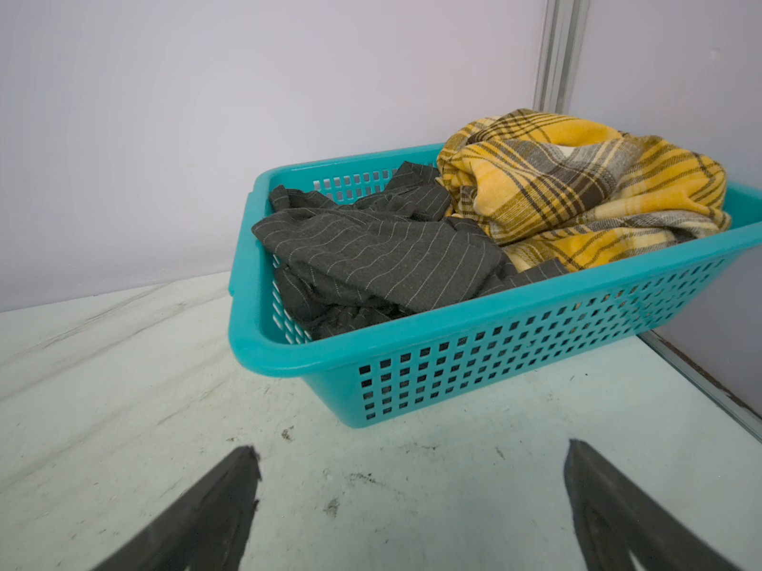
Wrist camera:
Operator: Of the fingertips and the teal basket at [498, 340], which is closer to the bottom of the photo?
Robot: The fingertips.
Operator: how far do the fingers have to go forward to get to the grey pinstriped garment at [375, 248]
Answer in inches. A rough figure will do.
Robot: ~5 in.
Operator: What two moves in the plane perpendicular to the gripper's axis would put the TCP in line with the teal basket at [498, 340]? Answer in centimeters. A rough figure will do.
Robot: Right: 6 cm, down: 3 cm.
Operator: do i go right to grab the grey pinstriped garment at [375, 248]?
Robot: Nope.
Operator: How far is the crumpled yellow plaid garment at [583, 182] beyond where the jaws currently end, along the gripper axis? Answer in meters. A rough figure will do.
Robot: ~0.19 m.
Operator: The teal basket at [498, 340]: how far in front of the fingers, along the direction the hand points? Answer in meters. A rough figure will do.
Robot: ~0.09 m.
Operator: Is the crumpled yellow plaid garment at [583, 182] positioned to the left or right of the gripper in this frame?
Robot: Right.
